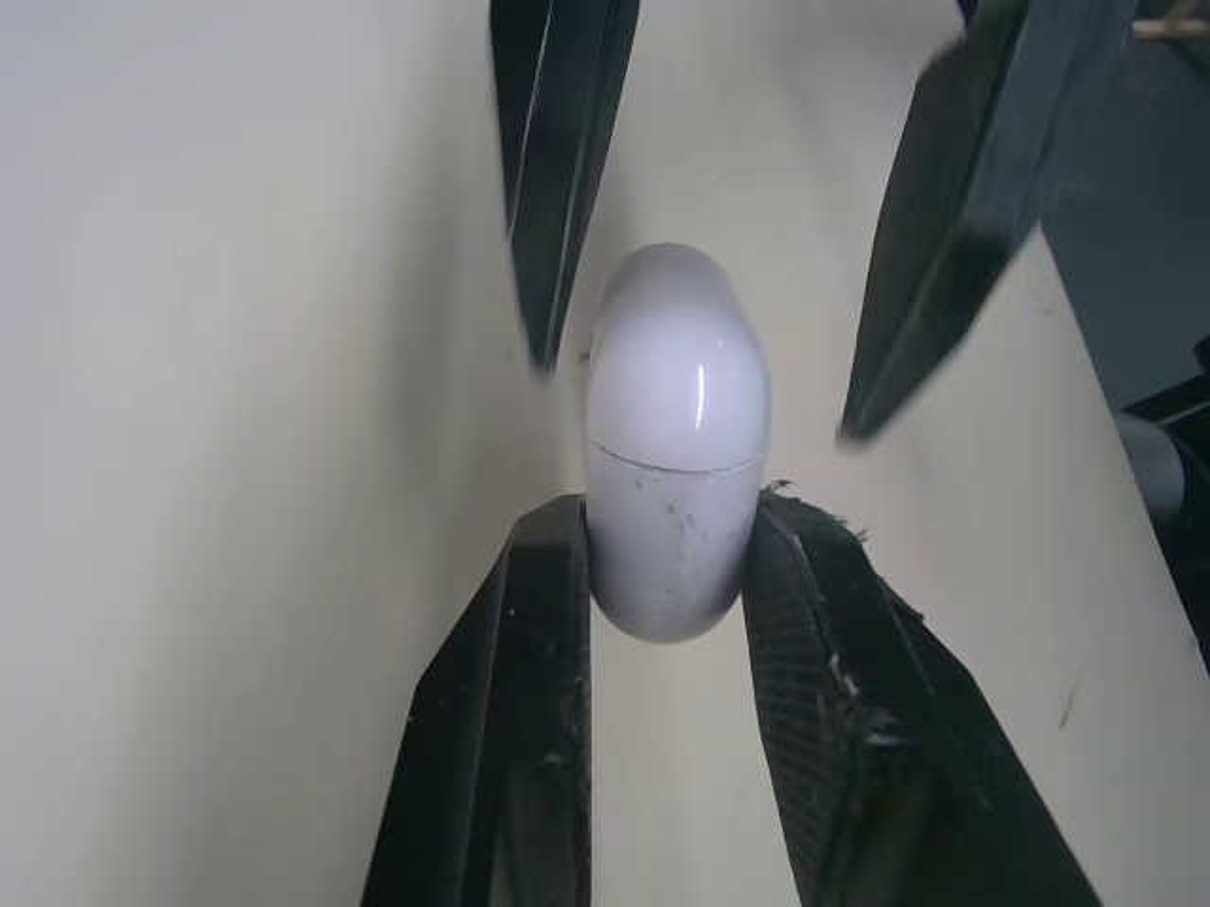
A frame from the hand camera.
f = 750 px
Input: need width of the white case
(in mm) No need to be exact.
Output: 19 mm
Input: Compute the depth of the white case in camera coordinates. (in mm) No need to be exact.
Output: 74 mm
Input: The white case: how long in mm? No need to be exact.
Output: 48 mm
